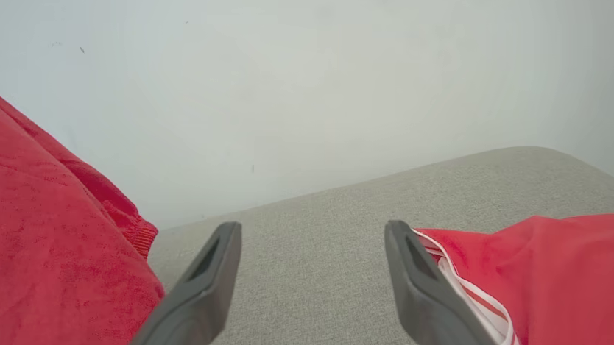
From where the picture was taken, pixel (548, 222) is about 26 centimetres away.
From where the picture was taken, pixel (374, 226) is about 36 centimetres away.
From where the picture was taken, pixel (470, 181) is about 41 centimetres away.
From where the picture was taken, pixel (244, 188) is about 63 centimetres away.
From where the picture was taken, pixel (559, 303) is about 20 centimetres away.
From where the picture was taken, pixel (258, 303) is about 30 centimetres away.
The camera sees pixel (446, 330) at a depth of 7 centimetres.
